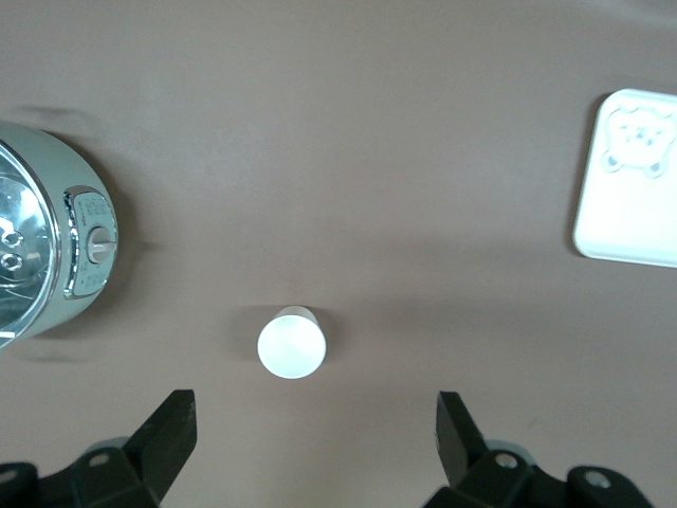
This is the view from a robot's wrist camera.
<question>Depth estimate for the surface at (514, 394), please.</question>
<answer>58.9 centimetres</answer>
<question>Which of the surface at (485, 454) and the surface at (115, 282) is at the front, depth-wise?</question>
<answer>The surface at (485, 454)</answer>
<question>Can you estimate how far the surface at (514, 394) is from the surface at (467, 234)?</question>
<answer>24.5 centimetres</answer>
<question>How far would I have to move to get from the surface at (113, 128) to the surface at (635, 69) in a straight line?</question>
<answer>67.3 centimetres</answer>
<question>Guess how far the surface at (113, 128) is from the lens.</question>
<answer>50.3 centimetres</answer>
<question>How much distance lies between the surface at (482, 93) and the surface at (115, 282), point to point?</question>
<answer>53.5 centimetres</answer>
<question>I'd like the distance from the camera to the surface at (482, 93).</question>
<answer>52.6 centimetres</answer>
